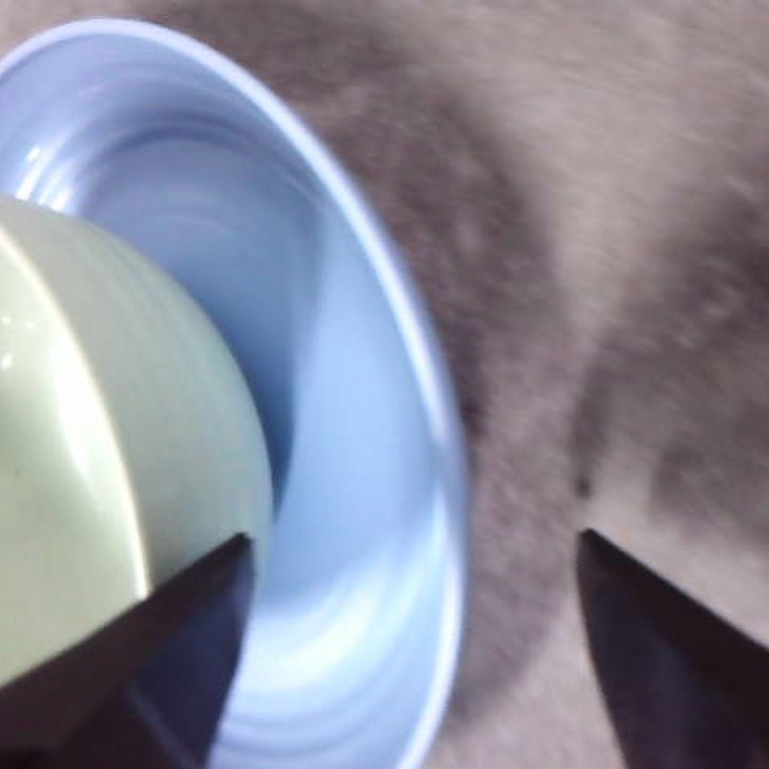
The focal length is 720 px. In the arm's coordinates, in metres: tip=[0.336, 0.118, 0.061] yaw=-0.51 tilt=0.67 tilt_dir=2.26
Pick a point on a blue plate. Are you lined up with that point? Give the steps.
Blue plate: at (116, 124)
Spot straight below the gripper: (467, 530)
Error right in the image ≈ -0.101 m
Error up in the image ≈ 0.083 m
Image right, in the arm's axes = (cos(yaw), sin(yaw)) = (cos(-0.51), sin(-0.51)) = (0.873, -0.488)
Image up, in the arm's axes = (-sin(yaw), cos(yaw)) = (0.488, 0.873)
Move = error right × image right + error up × image up = -0.101 × (0.873, -0.488) + 0.083 × (0.488, 0.873) = (-0.048, 0.122) m
Goal = tip + move = (0.336, 0.118) + (-0.048, 0.122) = (0.288, 0.240) m
Distance to move = √((-0.048)² + 0.122²) = 0.131 m
Lined up (within 0.02 m)? 0.131 ≥ 0.02, so no
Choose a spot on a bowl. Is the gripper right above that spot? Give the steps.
Bowl: at (76, 439)
Spot straight below the gripper: (467, 530)
Error right in the image ≈ -0.124 m
Error up in the image ≈ 0.001 m
Image right, in the arm's axes = (cos(yaw), sin(yaw)) = (cos(-0.51), sin(-0.51)) = (0.873, -0.488)
Image up, in the arm's axes = (-sin(yaw), cos(yaw)) = (0.488, 0.873)
Move = error right × image right + error up × image up = -0.124 × (0.873, -0.488) + 0.001 × (0.488, 0.873) = (-0.108, 0.061) m
Goal = tip + move = (0.336, 0.118) + (-0.108, 0.061) = (0.228, 0.179) m
Distance to move = √((-0.108)² + 0.061²) = 0.124 m
Lined up (within 0.02 m)? 0.124 ≥ 0.02, so no
